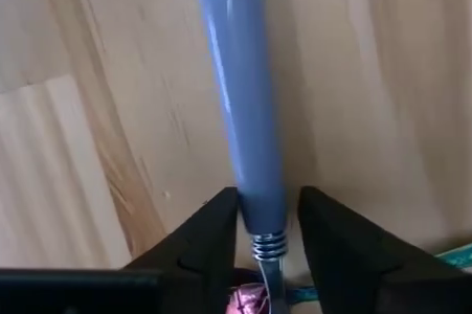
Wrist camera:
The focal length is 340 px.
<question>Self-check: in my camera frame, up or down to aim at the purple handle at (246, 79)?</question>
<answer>Up</answer>
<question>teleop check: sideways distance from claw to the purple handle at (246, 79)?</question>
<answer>9 millimetres left</answer>
